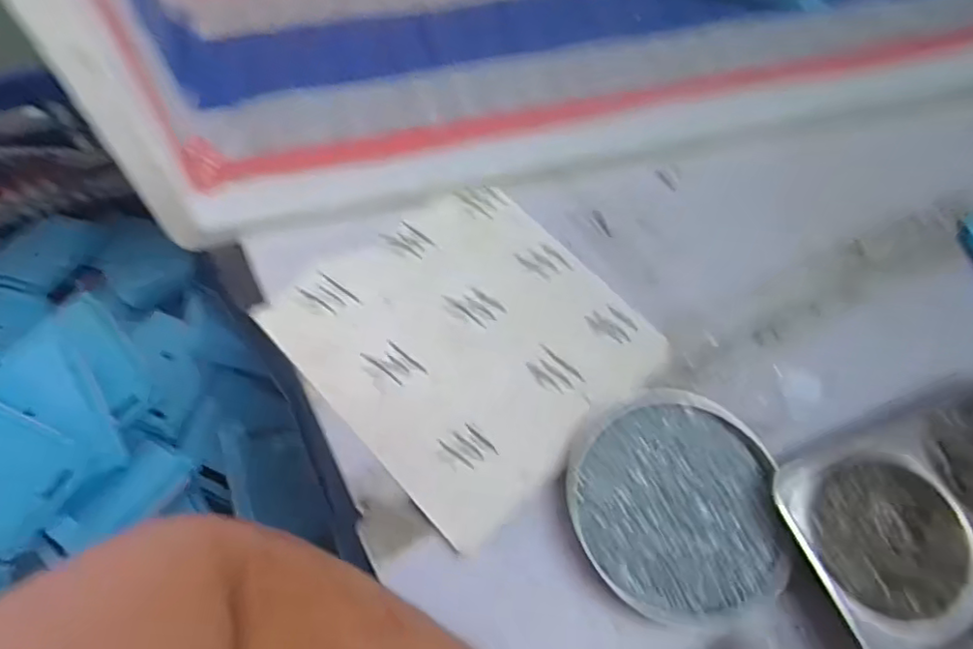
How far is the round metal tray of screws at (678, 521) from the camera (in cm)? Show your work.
Edge pixels: (678, 389), (678, 625)
Physical span: about 14.8 cm
Span in pixels = 625 - 389 = 236 px
Focal length: about 630 px
Distance = focal length * physical span / span in pixels = 630 * 14.8 / 236 = 39.5 cm
